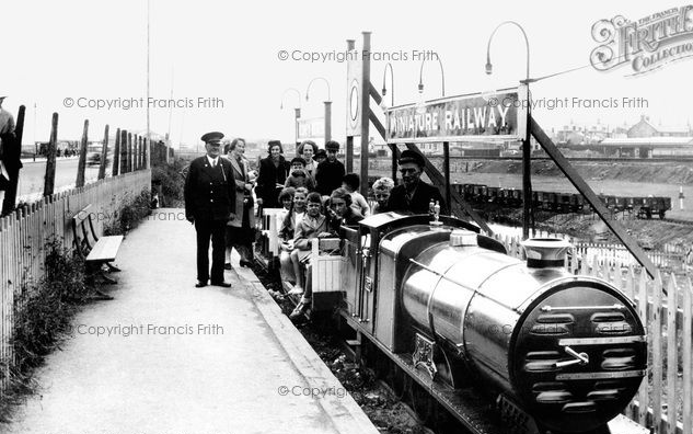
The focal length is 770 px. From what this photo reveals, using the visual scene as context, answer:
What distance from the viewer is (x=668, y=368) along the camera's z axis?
559 centimetres

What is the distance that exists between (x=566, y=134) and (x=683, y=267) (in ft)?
116

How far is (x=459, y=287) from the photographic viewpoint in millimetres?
5308

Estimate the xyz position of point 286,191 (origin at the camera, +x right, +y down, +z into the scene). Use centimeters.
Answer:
(-92, -39, 1178)

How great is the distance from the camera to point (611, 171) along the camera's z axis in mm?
47463

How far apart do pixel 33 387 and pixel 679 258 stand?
3031 centimetres

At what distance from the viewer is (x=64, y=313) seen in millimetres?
8664

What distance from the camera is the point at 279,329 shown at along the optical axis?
8.69 m

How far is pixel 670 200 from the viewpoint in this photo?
3822 centimetres

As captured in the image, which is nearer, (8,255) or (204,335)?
(8,255)

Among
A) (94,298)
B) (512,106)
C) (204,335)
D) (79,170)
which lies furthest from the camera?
(79,170)

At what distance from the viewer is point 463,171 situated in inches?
2108

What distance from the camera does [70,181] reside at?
2769cm

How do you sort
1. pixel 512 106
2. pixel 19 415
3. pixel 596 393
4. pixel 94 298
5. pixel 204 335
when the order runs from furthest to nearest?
pixel 94 298 > pixel 204 335 > pixel 512 106 > pixel 19 415 > pixel 596 393

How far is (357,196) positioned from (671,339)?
540 centimetres

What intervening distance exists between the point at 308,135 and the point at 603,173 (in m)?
32.6

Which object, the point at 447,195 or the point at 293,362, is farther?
the point at 447,195

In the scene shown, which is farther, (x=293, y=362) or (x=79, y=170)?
(x=79, y=170)

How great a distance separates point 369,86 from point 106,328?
4947 mm

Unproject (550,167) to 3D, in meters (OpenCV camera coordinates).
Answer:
(13.79, -3.37, 52.12)

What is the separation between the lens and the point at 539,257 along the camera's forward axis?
4669 mm

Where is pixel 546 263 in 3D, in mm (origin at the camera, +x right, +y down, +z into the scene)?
(1215, 282, 4668)

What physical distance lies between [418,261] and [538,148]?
43.5 metres
